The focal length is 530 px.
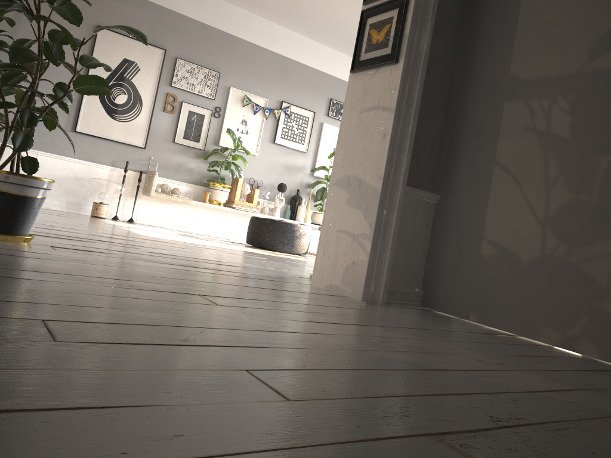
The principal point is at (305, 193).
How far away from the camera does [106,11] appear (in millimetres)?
6004

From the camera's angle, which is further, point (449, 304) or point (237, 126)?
point (237, 126)

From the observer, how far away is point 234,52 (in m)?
6.93

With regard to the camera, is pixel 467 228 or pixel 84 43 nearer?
pixel 84 43

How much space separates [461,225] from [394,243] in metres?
0.37

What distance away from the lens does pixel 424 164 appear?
2.76 m

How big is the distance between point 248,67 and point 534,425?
21.4 ft

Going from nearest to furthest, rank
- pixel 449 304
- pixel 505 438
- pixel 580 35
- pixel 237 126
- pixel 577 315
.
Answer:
pixel 505 438
pixel 577 315
pixel 580 35
pixel 449 304
pixel 237 126

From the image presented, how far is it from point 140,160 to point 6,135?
13.2 ft

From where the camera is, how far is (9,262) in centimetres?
173

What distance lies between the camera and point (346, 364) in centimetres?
119

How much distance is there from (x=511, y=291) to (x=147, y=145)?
4.98 meters

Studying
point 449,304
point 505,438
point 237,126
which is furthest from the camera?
point 237,126

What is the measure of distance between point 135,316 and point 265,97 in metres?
6.16

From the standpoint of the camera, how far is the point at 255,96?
23.3 ft

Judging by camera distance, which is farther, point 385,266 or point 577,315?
point 385,266

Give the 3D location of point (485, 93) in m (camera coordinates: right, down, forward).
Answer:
(0.92, -0.51, 2.69)

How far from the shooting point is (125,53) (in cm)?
612

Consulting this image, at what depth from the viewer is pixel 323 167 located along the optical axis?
24.9ft

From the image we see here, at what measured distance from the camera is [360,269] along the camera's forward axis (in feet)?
8.36

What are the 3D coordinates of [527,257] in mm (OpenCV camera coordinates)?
(981, 288, 2335)

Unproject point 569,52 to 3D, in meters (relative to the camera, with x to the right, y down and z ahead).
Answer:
(1.18, -0.63, 2.36)

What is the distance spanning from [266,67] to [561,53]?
522 cm
